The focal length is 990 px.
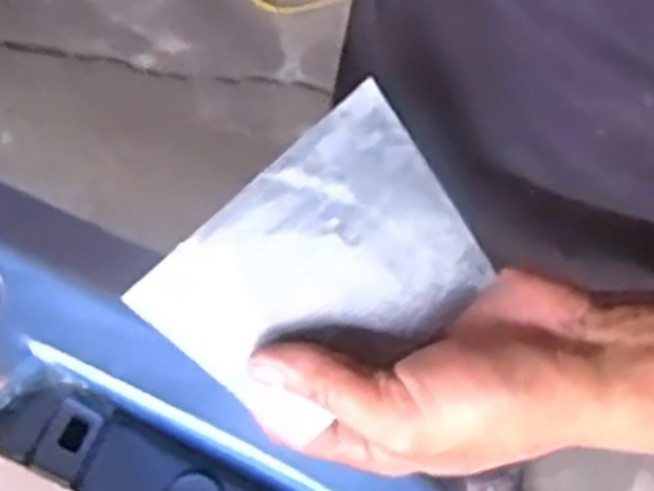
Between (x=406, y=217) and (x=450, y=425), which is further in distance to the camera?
(x=406, y=217)

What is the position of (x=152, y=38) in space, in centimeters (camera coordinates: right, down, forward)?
(-25.2, -29.8, 143.7)

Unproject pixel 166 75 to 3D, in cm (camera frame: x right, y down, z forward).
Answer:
(-22.9, -24.0, 141.6)

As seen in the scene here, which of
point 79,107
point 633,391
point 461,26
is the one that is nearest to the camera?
point 633,391

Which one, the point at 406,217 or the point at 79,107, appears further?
the point at 79,107

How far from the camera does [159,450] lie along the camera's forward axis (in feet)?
1.411

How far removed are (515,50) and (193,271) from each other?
142 millimetres

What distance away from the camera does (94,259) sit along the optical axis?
432mm

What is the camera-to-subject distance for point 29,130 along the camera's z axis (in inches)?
53.16

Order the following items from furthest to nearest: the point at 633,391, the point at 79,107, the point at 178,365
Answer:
the point at 79,107, the point at 178,365, the point at 633,391

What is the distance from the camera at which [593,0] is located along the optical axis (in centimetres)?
29.7

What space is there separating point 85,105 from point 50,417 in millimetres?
1032

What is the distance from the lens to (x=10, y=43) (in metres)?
1.424

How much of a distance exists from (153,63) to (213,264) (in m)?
1.100

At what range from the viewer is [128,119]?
1.380 metres

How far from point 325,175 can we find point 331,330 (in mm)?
59

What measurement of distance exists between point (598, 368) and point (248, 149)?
1.046 m

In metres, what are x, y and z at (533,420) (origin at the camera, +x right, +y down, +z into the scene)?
(0.071, 0.060, 0.340)

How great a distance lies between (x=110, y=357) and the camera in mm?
415

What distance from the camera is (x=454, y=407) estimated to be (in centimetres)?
34.1

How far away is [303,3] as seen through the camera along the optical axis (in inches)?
57.23

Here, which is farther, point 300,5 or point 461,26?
point 300,5

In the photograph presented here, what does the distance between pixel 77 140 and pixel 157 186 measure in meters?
0.136
